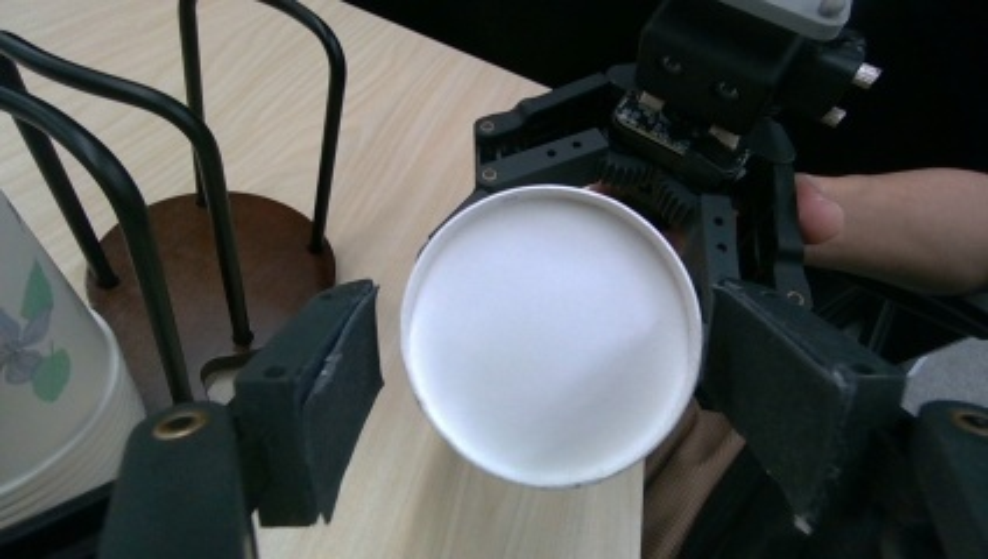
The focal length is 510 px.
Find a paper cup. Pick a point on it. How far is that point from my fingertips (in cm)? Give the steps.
Where the fingertips would meet: at (537, 313), depth ~ 11.4 cm
Paper cup: at (553, 341), depth ~ 9.2 cm
Ahead = object depth - fingertip depth = 9.2 - 11.4 = -2.2 cm
Right of the fingertips ~ 0.1 cm
Down from the fingertips ~ 0.4 cm
Straight-line distance = sqrt(ahead**2 + right**2 + down**2) = sqrt((-2.2)**2 + 0.1**2 + 0.4**2) = 2.2 cm
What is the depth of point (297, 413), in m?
0.07
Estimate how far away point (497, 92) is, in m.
0.47
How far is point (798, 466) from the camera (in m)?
0.07
